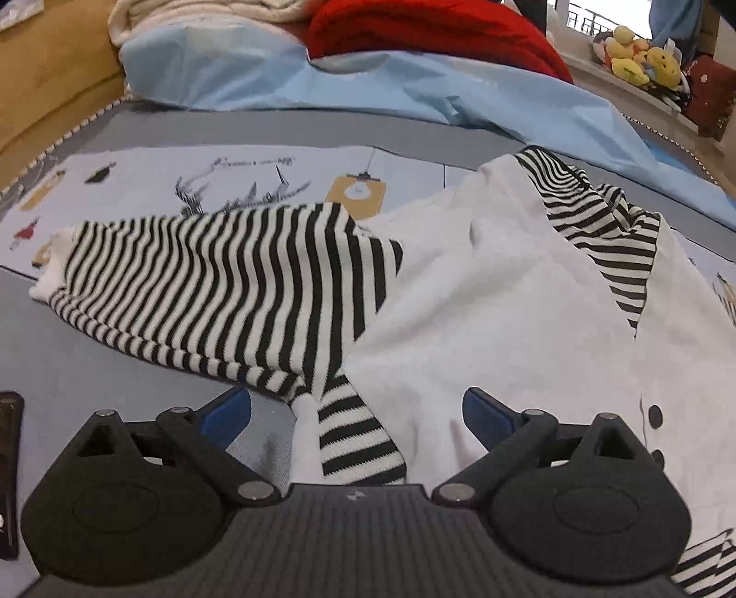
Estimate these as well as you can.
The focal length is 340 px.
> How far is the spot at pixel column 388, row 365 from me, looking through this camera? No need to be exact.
23 cm from the camera.
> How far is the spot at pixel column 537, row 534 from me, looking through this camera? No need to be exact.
4 cm from the camera.
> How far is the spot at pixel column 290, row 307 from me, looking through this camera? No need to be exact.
26 cm from the camera.
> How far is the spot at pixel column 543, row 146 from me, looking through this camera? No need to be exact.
52 cm from the camera.
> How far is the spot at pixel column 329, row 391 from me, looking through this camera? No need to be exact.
22 cm from the camera.
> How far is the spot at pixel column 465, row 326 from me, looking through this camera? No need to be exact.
23 cm from the camera.
